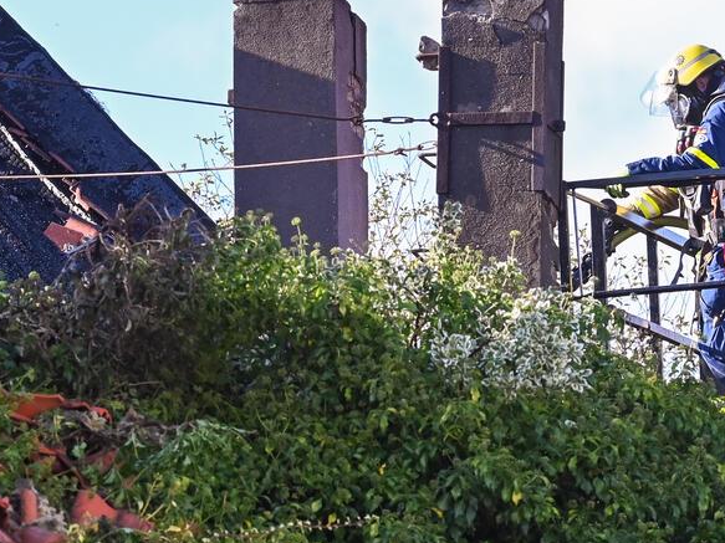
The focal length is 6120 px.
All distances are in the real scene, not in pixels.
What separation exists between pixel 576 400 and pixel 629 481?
54 centimetres

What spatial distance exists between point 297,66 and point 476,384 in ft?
38.1

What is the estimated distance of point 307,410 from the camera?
26013 mm

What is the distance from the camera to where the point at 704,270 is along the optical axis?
32.1 metres

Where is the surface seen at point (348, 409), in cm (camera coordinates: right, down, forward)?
(-6, 59, 2599)

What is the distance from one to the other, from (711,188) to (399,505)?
707cm

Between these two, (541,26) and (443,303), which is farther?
(541,26)

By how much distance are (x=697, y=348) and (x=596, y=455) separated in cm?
520

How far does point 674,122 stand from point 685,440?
21.0 ft

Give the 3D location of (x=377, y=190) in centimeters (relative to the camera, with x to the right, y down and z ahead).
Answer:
(10, -52, 3952)

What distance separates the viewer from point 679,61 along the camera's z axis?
32686mm

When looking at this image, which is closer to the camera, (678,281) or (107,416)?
(107,416)

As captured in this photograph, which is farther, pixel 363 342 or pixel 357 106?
pixel 357 106

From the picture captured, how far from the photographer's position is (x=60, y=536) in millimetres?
21747

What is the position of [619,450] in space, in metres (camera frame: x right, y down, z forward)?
(1.08, 0.75, 25.78)

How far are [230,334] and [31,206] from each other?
9.93 metres

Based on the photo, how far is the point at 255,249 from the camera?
27.0m

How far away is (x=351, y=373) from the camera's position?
2594 centimetres

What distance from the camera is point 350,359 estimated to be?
26101mm

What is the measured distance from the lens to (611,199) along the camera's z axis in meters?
32.2

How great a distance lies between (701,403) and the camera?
88.8 ft
